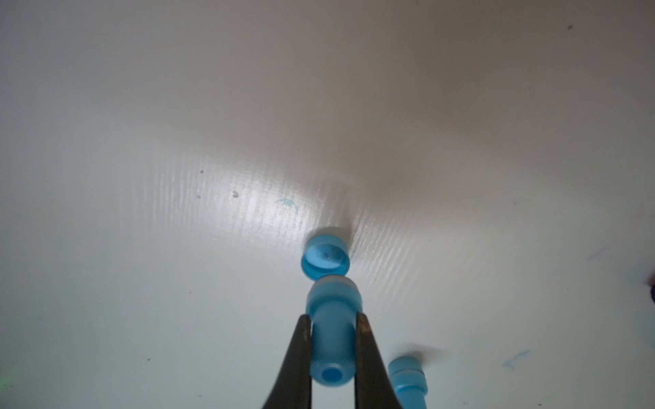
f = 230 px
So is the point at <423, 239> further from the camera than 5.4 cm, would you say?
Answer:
yes
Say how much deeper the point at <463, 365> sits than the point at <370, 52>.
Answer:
By about 8.9 cm.
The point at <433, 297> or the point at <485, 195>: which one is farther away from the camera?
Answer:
It's the point at <433, 297>.
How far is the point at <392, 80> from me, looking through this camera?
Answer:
I'd estimate 9.3 cm.
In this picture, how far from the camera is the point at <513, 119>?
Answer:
That's 10.2 cm.
